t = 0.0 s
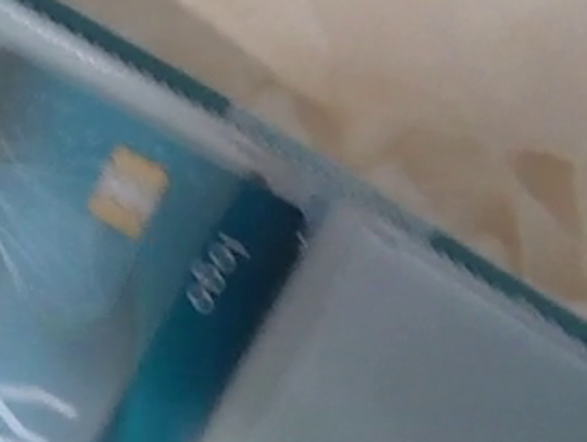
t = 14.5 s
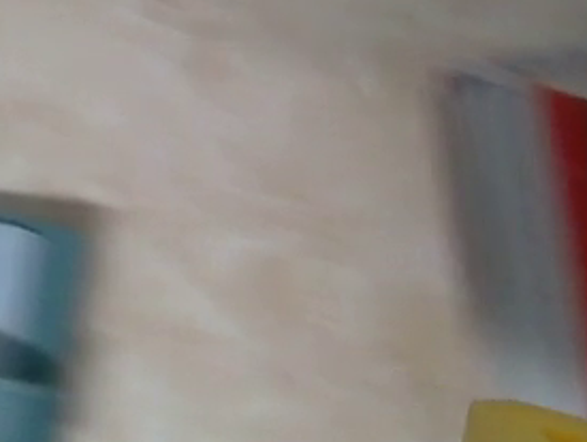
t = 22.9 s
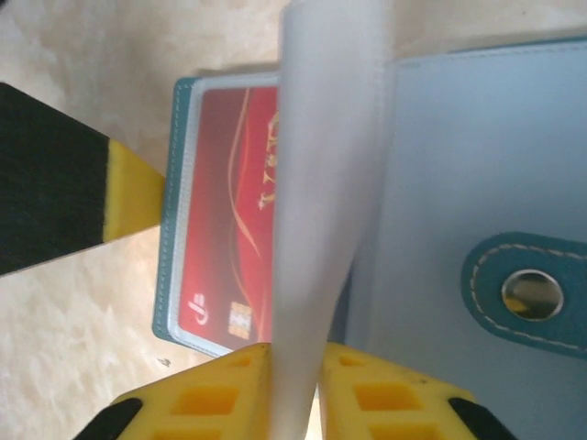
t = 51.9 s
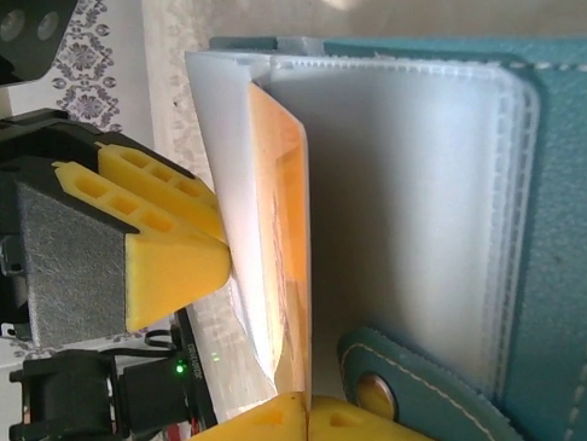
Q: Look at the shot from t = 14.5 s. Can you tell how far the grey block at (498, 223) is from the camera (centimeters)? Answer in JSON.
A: {"estimate_cm": 23.7}
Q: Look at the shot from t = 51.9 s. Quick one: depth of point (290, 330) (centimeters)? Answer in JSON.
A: {"estimate_cm": 9.7}
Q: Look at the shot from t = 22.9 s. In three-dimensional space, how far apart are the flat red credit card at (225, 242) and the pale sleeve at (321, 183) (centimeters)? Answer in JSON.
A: {"estimate_cm": 3.9}
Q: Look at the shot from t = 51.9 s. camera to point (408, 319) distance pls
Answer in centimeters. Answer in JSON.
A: {"estimate_cm": 8.1}
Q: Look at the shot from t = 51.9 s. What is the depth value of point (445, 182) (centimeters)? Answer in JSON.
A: {"estimate_cm": 6.7}
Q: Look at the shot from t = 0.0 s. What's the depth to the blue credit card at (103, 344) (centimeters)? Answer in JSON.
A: {"estimate_cm": 12.8}
